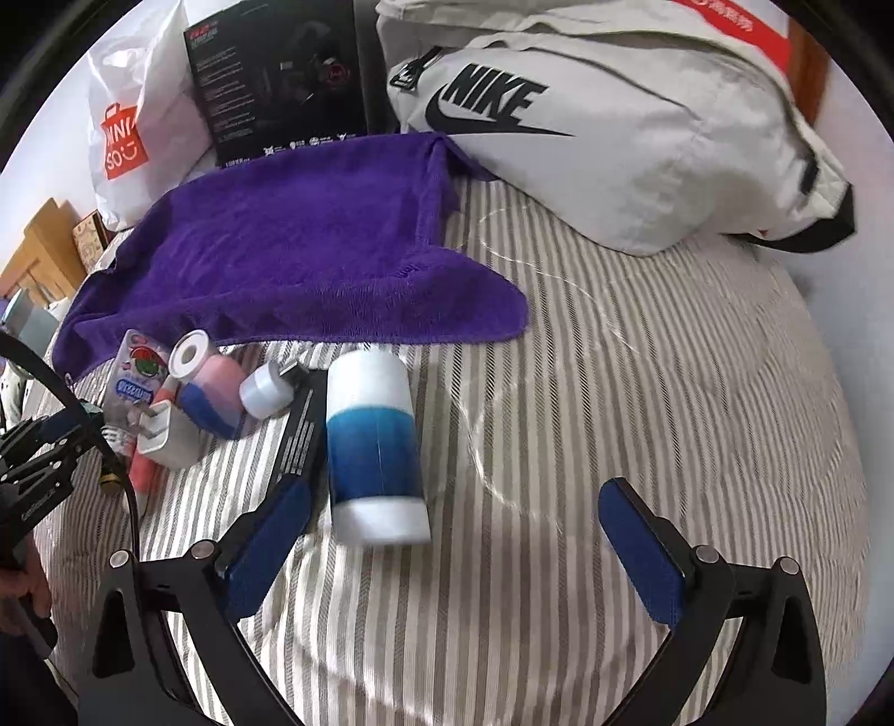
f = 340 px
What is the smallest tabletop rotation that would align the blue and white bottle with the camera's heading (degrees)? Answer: 7
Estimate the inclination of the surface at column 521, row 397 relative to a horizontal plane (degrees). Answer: 0
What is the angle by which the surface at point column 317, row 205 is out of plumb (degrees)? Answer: 89
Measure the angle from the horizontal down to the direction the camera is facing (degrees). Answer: 57
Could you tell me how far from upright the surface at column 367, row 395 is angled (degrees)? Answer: 86
